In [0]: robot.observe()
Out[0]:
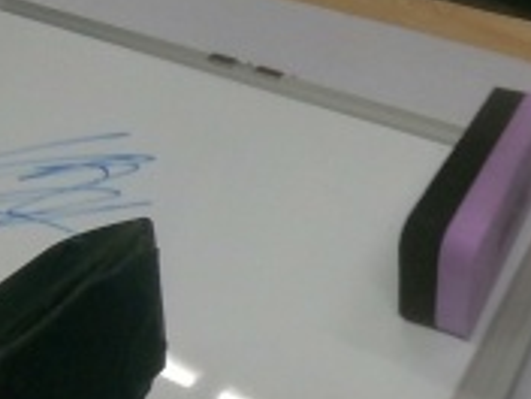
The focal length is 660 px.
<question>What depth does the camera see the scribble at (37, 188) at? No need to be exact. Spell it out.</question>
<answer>Three hundred forty-two millimetres</answer>
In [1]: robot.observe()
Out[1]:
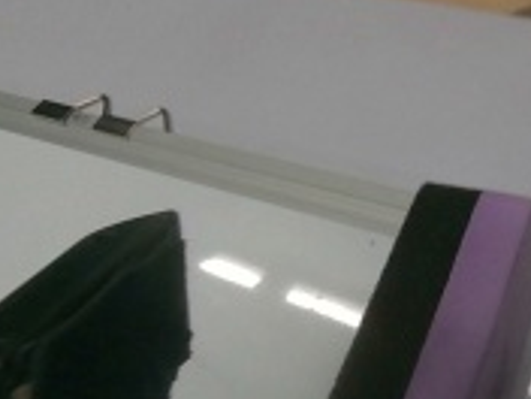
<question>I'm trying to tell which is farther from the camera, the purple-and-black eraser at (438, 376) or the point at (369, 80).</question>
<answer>The point at (369, 80)</answer>
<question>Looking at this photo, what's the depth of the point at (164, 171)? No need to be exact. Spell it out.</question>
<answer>Two hundred fifty-seven millimetres</answer>
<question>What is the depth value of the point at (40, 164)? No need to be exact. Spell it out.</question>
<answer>Two hundred eighty millimetres</answer>
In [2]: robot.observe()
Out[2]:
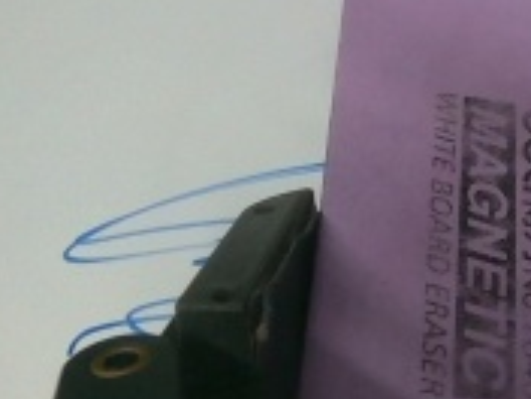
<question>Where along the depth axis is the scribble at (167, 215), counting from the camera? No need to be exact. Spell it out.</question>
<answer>Two hundred eleven millimetres</answer>
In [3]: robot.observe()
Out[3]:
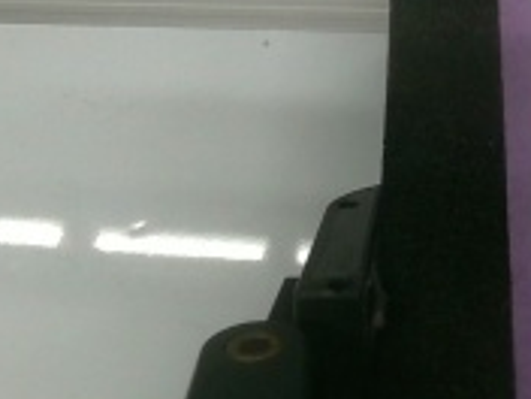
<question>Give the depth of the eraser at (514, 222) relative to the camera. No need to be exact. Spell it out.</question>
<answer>Seventy-three millimetres</answer>
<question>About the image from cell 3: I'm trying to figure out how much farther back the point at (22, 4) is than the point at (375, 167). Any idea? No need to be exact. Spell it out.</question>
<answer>Thirty-eight millimetres</answer>
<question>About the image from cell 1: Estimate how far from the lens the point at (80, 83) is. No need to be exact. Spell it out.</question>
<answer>Three hundred twenty-four millimetres</answer>
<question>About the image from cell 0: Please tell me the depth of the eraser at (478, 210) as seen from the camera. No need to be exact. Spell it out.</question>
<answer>Two hundred nineteen millimetres</answer>
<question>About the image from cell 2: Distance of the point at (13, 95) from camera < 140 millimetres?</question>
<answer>No</answer>
